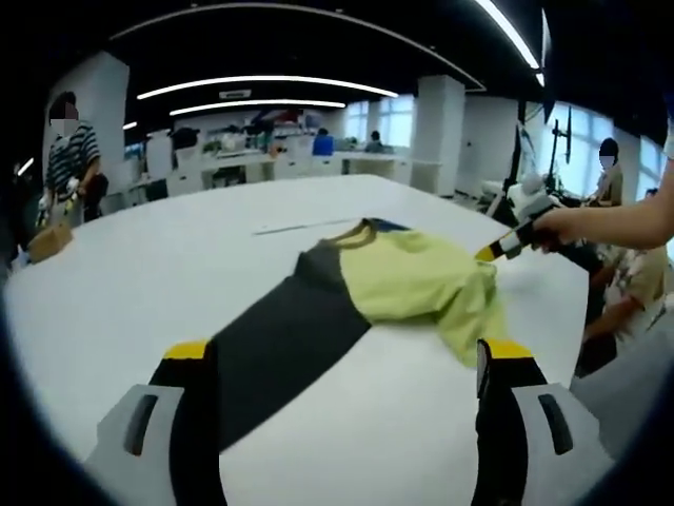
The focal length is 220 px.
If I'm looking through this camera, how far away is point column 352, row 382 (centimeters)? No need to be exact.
18 cm
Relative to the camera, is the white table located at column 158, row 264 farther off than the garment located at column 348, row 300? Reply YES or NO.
YES
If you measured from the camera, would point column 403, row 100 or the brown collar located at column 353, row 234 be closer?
The brown collar located at column 353, row 234
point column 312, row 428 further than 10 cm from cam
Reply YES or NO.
YES
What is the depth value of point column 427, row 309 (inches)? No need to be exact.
9 in
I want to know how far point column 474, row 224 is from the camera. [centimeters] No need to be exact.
60 cm
